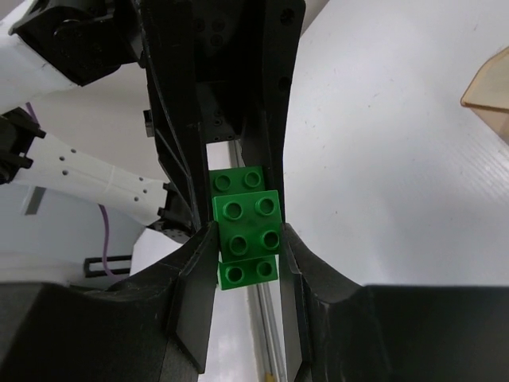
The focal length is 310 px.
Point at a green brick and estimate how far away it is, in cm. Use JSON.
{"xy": [255, 270], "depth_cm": 15.3}
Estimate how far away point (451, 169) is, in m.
0.299
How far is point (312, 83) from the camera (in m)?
0.538
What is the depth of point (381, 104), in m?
0.397
